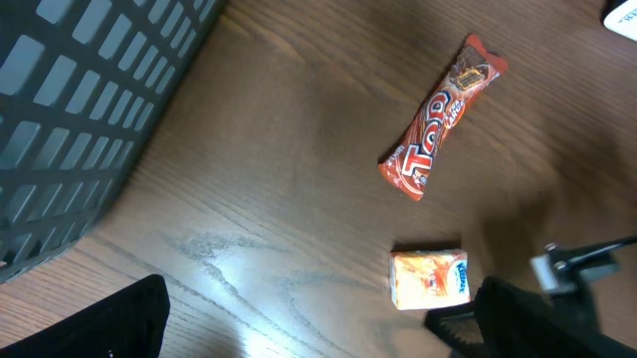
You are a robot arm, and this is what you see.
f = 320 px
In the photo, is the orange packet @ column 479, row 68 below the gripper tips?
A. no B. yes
A.
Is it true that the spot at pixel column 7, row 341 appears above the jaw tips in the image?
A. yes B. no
B.
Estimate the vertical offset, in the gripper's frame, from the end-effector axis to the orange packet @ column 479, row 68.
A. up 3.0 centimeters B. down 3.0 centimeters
A.
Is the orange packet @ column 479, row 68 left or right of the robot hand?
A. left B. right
B.
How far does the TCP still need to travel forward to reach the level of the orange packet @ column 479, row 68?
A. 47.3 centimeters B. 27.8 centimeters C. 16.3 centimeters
B.
